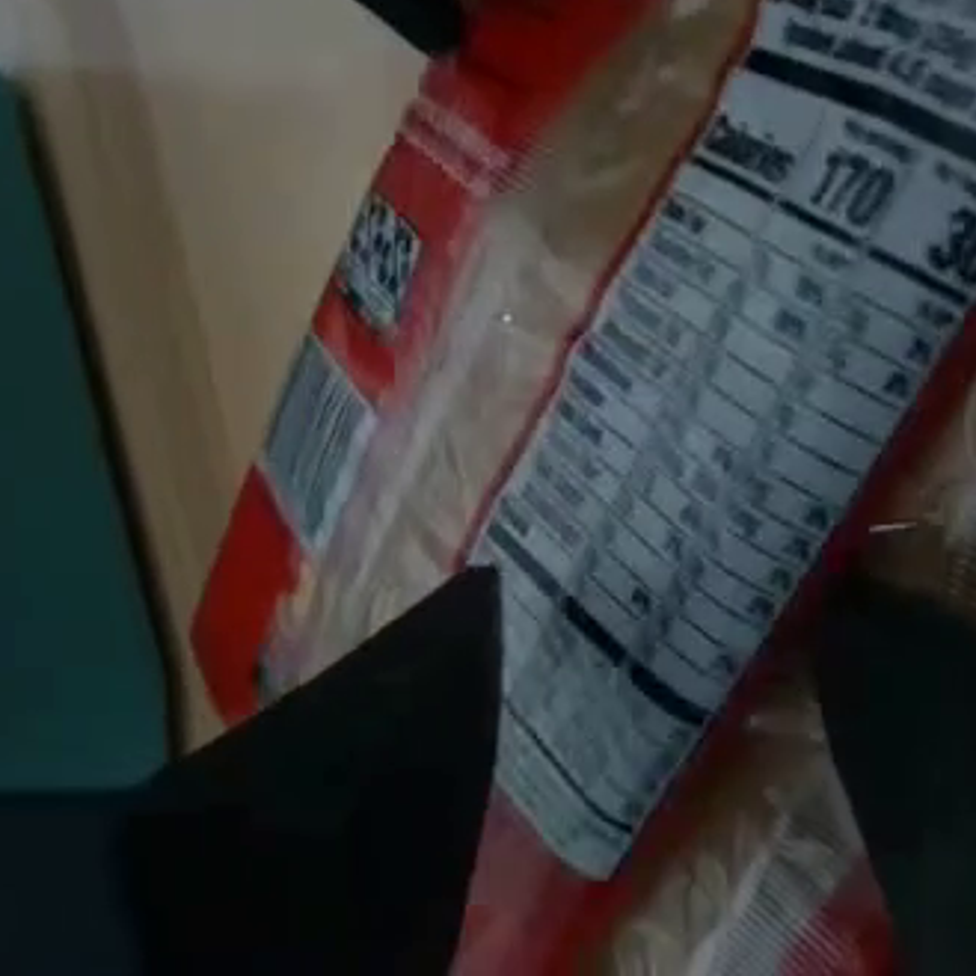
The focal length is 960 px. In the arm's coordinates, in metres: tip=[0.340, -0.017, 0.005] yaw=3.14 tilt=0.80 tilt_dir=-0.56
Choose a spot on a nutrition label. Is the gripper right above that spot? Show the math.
Nutrition label: at (734, 413)
Spot straight below the gripper: (713, 613)
Gap right in the image ≈ 0.004 m
Gap up in the image ≈ 0.024 m
Image right, in the arm's axes = (cos(yaw), sin(yaw)) = (cos(3.14), sin(3.14)) = (-1.000, 0.002)
Image up, in the arm's axes = (-sin(yaw), cos(yaw)) = (-0.002, -1.000)
Move = gap right × image right + gap up × image up = 0.004 × (-1.000, 0.002) + 0.024 × (-0.002, -1.000) = (-0.004, -0.024) m
Goal = tip + move = (0.340, -0.017) + (-0.004, -0.024) = (0.336, -0.041) m
Distance to move = √((-0.004)² + (-0.024)²) = 0.024 m
Lined up (within 0.02 m)? 0.024 ≥ 0.02, so no
